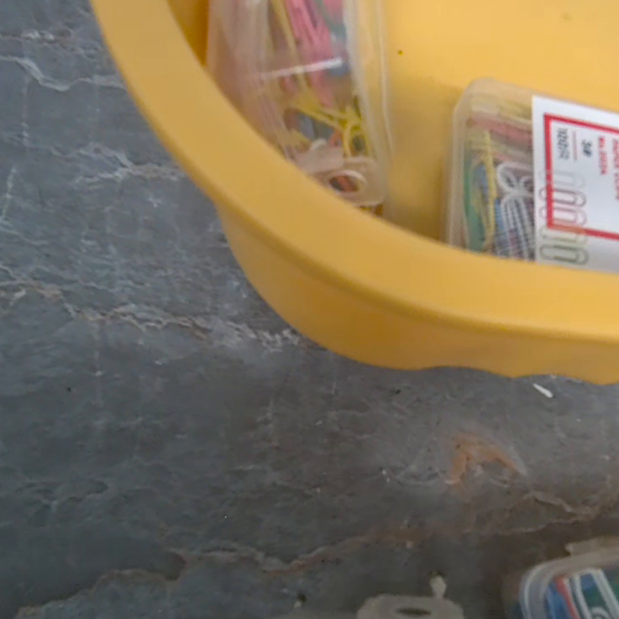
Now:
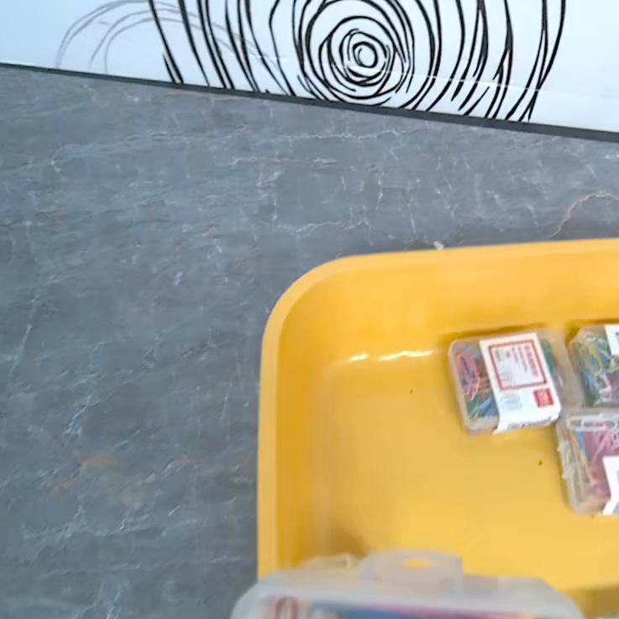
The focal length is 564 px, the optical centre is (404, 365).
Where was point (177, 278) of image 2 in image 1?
out of view
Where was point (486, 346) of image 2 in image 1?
out of view
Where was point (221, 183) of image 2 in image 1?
out of view
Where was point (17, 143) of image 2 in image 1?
out of view
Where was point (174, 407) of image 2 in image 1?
out of view
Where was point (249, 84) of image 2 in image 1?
out of view
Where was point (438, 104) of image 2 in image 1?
out of view
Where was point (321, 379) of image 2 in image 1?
out of view
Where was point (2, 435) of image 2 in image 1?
out of view
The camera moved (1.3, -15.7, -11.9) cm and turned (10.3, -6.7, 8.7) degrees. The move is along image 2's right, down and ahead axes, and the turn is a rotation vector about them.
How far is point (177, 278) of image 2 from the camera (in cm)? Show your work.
In image 1: out of view, so can't triangulate
Depth ≈ 36.7 cm
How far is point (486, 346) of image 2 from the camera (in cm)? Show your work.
In image 1: out of view, so can't triangulate
Depth ≈ 32.7 cm
